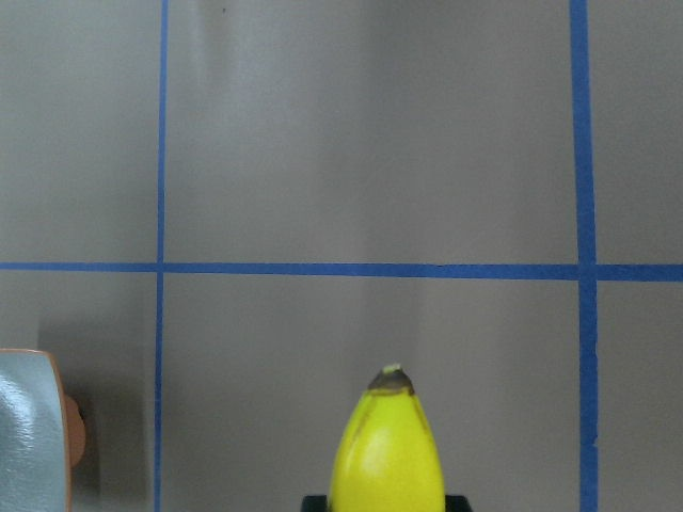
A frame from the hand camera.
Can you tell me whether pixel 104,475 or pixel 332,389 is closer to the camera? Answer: Pixel 332,389.
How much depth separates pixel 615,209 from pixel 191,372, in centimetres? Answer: 18.9 centimeters.
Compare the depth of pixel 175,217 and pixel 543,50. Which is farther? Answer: Pixel 175,217.
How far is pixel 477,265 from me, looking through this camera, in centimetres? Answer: 34.0 centimeters.
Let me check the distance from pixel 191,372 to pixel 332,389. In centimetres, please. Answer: 16.6 centimeters.
